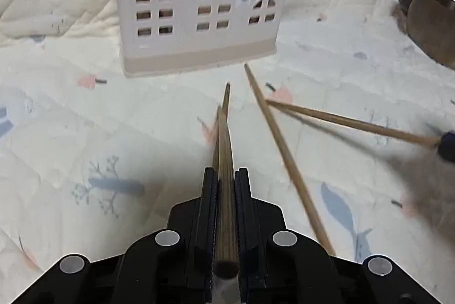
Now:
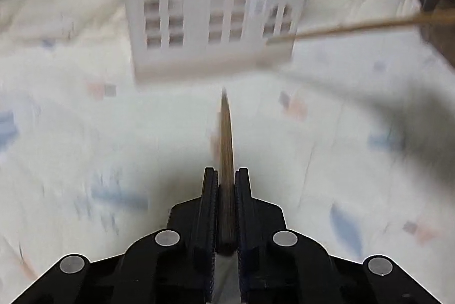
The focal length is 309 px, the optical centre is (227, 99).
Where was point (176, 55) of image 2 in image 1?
[165, 47]
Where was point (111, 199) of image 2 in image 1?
[109, 186]
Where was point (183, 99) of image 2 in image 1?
[173, 88]
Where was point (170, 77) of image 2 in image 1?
[160, 68]
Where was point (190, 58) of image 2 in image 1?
[179, 49]
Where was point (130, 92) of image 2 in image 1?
[121, 83]
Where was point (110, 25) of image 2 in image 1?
[100, 19]
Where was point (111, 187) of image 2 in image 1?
[108, 175]
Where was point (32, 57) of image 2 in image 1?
[22, 52]
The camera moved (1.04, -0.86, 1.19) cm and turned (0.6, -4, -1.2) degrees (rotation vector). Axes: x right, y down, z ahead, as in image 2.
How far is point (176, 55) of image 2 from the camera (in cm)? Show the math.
Match in image 1: (165, 47)
Lens distortion: small
Corrected for the turn = (165, 47) rotated by (-0.6, 4, 1.2) degrees = (188, 50)
Shift in x = 188 - 176 = 12 px
Pixels from centre = 188 - 227 = -39 px
Depth = (focal length × move right - pixels from centre × move ahead) / shift = (309 × 1.04 - (-39) × 1.19) / 12 = (321.36 - (-46.41)) / 12 = 367.77 / 12 = 30.6 cm
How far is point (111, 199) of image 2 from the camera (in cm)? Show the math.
Match in image 1: (109, 186)
Lens distortion: too large to triangulate
Depth ≈ 21.9 cm
